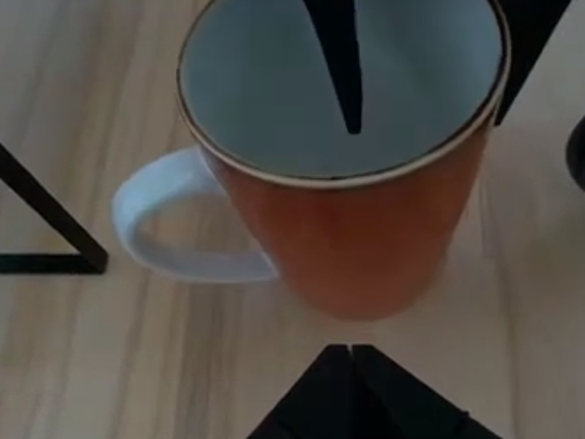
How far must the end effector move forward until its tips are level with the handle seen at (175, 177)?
7.5 cm.
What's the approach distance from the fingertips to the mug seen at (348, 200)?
4.9 cm.
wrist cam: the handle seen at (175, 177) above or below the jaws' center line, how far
2.5 cm up.
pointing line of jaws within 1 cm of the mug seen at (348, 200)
No.
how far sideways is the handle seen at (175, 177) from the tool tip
5.0 cm left.
